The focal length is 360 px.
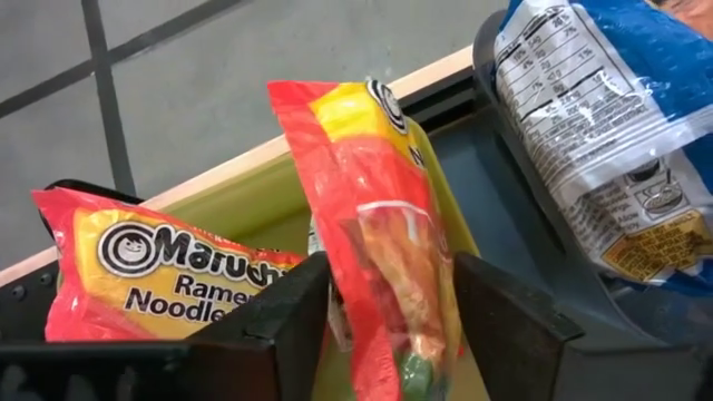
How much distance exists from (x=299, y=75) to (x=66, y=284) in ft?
3.81

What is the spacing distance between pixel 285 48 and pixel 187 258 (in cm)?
123.0

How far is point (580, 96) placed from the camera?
10.5 cm

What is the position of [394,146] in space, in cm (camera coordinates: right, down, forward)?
(1.0, -1.7, 10.7)

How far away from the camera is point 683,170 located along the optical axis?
0.09 metres

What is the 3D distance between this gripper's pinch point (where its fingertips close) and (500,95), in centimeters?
7.3

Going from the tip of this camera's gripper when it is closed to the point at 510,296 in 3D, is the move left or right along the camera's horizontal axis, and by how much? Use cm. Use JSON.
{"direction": "right", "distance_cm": 2.1}

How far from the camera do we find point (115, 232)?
0.15 meters

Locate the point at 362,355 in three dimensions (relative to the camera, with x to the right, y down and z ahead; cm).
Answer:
(0.1, 3.8, 9.1)

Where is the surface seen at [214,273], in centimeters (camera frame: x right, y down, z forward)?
(-6.3, 3.0, 15.7)

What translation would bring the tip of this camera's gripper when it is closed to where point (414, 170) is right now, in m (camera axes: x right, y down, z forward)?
(0.007, -0.029, 0.000)

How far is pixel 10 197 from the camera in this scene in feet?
4.32

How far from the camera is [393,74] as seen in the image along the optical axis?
114.4 cm

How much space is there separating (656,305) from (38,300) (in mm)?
314

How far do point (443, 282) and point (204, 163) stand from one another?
1229 millimetres

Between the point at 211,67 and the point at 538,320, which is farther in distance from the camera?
the point at 211,67

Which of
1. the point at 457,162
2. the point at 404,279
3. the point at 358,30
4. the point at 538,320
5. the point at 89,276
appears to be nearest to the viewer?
the point at 538,320

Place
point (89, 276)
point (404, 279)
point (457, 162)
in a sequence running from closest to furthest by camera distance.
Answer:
1. point (404, 279)
2. point (89, 276)
3. point (457, 162)

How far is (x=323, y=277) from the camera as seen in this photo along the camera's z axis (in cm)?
9.3

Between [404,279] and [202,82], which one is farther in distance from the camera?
[202,82]

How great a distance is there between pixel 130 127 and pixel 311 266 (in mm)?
1469

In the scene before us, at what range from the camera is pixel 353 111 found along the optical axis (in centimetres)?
10.9

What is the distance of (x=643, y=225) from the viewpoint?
0.10 meters

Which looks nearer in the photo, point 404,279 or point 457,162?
point 404,279

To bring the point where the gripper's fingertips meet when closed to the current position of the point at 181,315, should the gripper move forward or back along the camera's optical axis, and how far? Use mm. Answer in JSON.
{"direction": "forward", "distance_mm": 38}

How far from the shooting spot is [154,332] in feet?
0.46

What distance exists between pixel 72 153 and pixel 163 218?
1.51 m
